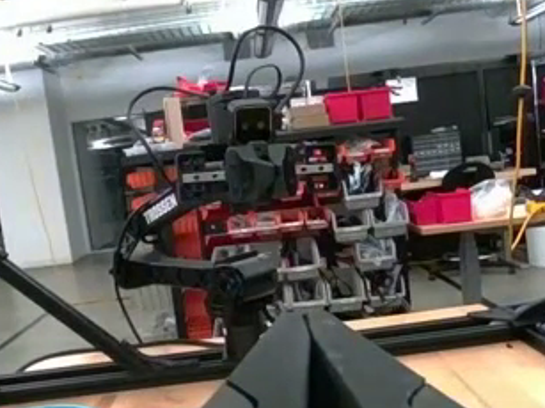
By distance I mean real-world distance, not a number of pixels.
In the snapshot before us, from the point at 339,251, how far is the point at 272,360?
7.798ft

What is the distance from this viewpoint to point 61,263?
5.033m

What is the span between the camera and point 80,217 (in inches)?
201.94

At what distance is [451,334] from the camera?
764mm

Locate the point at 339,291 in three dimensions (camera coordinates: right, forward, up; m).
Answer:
(0.282, 2.433, -0.373)

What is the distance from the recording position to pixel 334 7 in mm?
4948

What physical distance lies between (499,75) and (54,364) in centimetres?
486.3

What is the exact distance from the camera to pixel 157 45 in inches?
200.34

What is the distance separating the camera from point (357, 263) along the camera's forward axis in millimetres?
2374

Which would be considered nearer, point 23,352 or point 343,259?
point 343,259

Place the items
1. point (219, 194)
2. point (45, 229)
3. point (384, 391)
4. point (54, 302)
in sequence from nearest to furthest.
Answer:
point (384, 391)
point (219, 194)
point (54, 302)
point (45, 229)

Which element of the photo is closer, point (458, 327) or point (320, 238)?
point (458, 327)

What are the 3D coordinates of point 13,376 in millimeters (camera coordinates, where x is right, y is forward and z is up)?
(-361, 769, -241)

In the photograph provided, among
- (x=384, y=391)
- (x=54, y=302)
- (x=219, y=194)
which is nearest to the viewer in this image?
(x=384, y=391)

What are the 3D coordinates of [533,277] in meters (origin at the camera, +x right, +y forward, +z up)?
(1.752, 3.923, -0.500)

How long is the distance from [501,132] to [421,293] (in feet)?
6.264

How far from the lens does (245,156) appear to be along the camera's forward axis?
62.2 cm

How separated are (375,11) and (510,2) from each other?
3.855ft

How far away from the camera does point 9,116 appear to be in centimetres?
502.9

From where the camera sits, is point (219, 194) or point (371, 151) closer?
point (219, 194)

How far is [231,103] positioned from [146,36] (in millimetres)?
4647

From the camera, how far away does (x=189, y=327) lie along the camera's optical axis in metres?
2.658

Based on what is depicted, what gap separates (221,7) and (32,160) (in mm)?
2110
